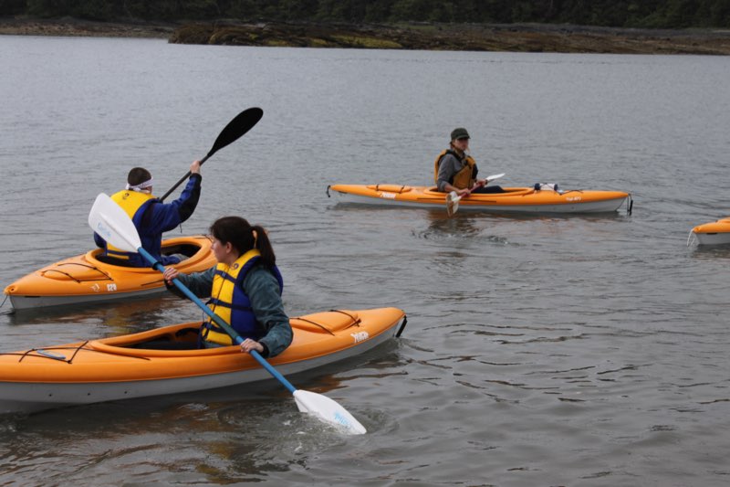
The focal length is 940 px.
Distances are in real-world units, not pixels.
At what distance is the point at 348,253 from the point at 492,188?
3198mm

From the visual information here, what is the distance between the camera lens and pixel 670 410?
6547 millimetres

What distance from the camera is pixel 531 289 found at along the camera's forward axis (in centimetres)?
963

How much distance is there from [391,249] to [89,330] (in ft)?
14.5

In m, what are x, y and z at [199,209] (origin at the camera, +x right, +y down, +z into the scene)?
(-2.47, -0.50, 13.98)

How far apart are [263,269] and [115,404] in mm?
1338

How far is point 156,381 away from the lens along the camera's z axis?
6.26m

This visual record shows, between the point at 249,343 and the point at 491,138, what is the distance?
1885cm

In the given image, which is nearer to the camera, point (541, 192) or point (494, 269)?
point (494, 269)

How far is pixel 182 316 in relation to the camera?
8586 mm

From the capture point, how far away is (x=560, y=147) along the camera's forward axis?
2252 cm

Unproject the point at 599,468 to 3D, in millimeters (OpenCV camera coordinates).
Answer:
(1422, 1358, 5684)

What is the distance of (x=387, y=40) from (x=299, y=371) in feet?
205

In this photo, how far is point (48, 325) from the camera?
26.8 ft

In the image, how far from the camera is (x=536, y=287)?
9711mm

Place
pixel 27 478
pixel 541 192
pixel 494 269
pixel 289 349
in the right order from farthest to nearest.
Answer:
pixel 541 192, pixel 494 269, pixel 289 349, pixel 27 478

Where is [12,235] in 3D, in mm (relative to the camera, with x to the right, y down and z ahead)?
(-4365, -102, 11625)

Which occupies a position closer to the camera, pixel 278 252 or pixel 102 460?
pixel 102 460

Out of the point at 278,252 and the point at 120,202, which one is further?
the point at 278,252

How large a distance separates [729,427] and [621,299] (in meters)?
3.09

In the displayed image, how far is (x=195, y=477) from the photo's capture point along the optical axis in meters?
5.42

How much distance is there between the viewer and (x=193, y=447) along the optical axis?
5.79m

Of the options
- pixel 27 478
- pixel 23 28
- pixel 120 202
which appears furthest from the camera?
pixel 23 28
